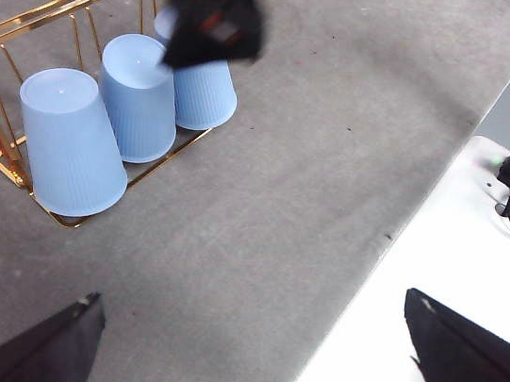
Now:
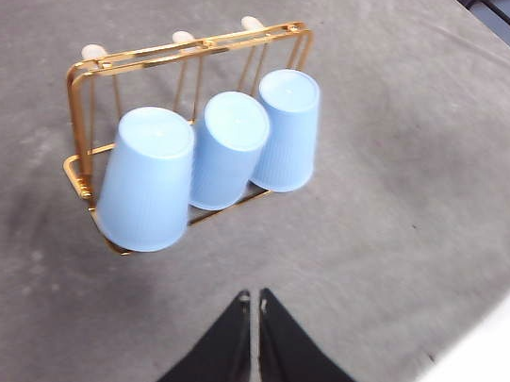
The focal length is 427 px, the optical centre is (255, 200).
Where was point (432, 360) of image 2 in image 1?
[389, 238]
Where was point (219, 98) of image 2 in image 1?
[113, 43]
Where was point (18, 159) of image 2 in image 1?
out of view
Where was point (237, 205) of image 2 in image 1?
[174, 153]
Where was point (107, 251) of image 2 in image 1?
[59, 228]
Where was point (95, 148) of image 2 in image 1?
[18, 138]
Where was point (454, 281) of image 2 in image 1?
[396, 167]
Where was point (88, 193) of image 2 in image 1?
[21, 179]
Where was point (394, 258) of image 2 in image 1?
[336, 162]
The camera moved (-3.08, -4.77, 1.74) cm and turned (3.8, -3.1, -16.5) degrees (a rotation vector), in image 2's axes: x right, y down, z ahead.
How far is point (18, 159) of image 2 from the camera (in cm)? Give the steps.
In image 1: out of view, so can't triangulate
Depth ≈ 45.2 cm
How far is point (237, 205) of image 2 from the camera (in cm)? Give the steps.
In image 1: (174, 153)
Lens distortion: small
With the camera's turn undone = (174, 153) rotated by (-3.8, 3.1, 16.5) degrees = (210, 164)
Disparity in y = 164 - 205 = -41 px
Pixels from centre = 164 - 200 = -36 px
Depth = (focal length · move down - pixels from centre · move ahead) / disparity = (427 · (-4.77) - (-36) · 1.74) / (-41) = (-2036.79 - (-62.64)) / (-41) = -1974.15 / (-41) = 48.2 cm
